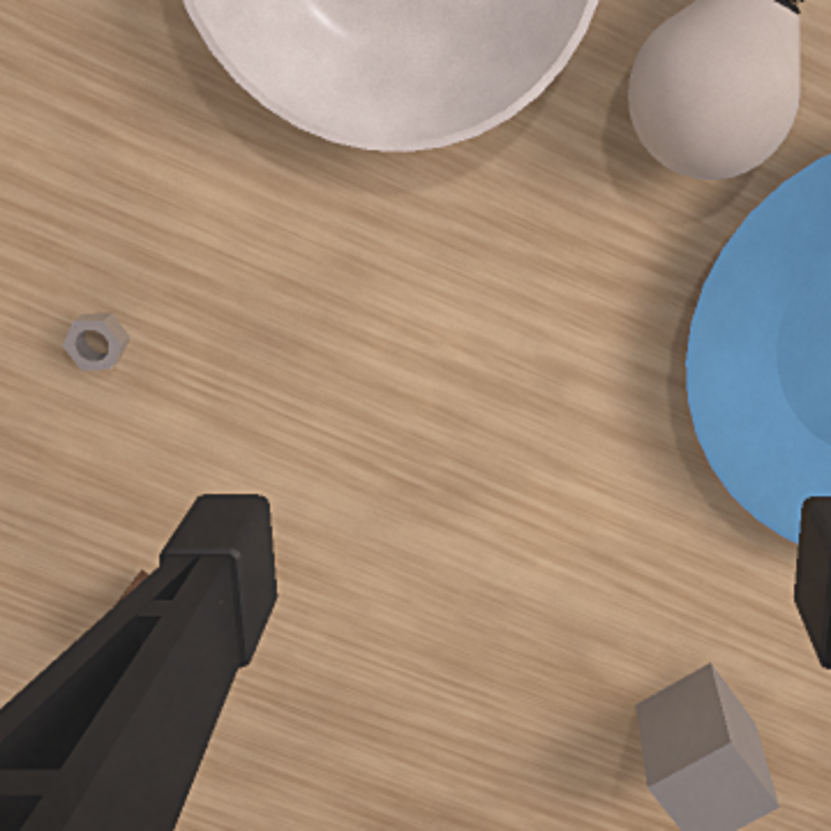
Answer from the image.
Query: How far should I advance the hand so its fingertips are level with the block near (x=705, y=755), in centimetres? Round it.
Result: about 24 centimetres
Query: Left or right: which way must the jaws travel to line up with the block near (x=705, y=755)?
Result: right
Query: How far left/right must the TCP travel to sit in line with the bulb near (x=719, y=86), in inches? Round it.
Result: right by 2 inches
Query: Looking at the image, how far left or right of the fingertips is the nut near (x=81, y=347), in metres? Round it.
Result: left by 0.17 metres
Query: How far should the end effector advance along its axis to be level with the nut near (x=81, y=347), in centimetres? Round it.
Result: about 29 centimetres
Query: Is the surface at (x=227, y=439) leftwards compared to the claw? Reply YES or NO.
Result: YES
